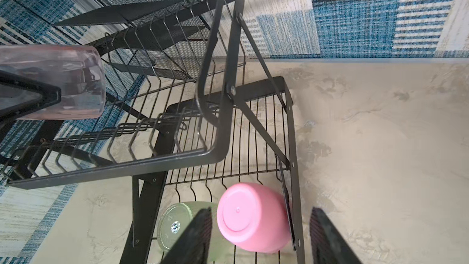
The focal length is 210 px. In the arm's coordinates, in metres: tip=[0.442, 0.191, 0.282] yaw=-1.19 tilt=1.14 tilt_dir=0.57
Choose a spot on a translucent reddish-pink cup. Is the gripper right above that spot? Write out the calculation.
Translucent reddish-pink cup: at (48, 83)
Spot straight below the gripper: (328, 252)
Offset right in the image ≈ -0.228 m
Offset up in the image ≈ 0.132 m
Image right, in the arm's axes = (cos(yaw), sin(yaw)) = (cos(-1.19), sin(-1.19)) = (0.372, -0.928)
Image up, in the arm's axes = (-sin(yaw), cos(yaw)) = (0.928, 0.372)
Move = offset right × image right + offset up × image up = -0.228 × (0.372, -0.928) + 0.132 × (0.928, 0.372) = (0.038, 0.261) m
Goal = tip + move = (0.442, 0.191) + (0.038, 0.261) = (0.480, 0.452) m
Distance to move = √(0.038² + 0.261²) = 0.264 m
Lined up (within 0.02 m)? 0.264 ≥ 0.02, so no
